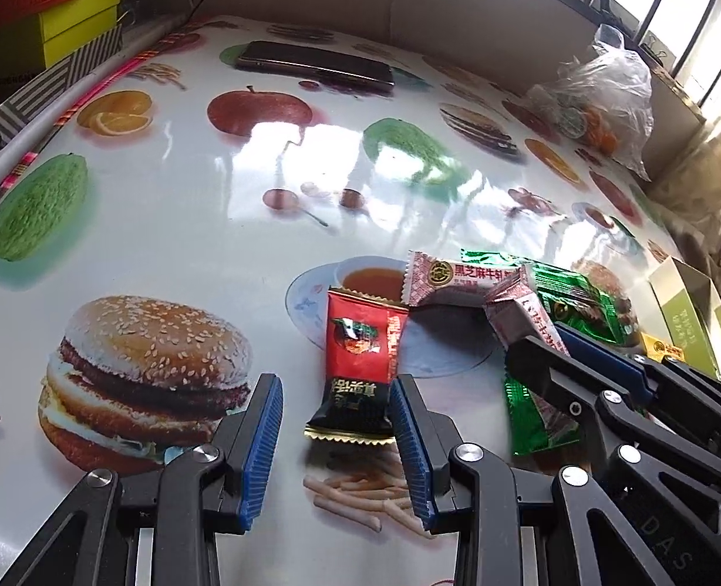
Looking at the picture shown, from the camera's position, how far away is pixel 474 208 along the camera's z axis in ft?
0.81

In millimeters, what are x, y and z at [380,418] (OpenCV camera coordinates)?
(8, 47, 129)

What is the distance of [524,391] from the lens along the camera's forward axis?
16.2 cm

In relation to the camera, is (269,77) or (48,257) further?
(269,77)

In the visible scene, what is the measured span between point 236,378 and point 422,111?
0.992 ft

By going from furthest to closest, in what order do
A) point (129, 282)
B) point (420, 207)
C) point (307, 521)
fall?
point (420, 207), point (129, 282), point (307, 521)

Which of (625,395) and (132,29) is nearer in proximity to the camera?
(625,395)

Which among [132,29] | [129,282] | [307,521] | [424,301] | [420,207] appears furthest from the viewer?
[132,29]

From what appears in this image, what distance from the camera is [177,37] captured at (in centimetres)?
31.6

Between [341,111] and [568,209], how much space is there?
0.752ft

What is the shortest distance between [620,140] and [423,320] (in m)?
0.51

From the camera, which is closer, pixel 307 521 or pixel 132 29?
pixel 307 521

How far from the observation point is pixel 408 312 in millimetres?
166

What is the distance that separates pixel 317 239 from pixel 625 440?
0.17 meters

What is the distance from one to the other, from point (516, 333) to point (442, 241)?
0.10 m

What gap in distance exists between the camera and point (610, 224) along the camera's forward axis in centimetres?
32.3

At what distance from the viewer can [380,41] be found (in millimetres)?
460

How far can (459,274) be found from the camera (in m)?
0.17

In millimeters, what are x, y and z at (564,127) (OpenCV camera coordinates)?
(317, -251, 447)

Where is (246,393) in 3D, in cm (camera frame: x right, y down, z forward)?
(-4.5, 4.0, 13.5)

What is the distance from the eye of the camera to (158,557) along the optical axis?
43mm

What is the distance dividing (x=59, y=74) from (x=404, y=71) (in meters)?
0.39

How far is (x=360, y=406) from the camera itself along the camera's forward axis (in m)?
0.13
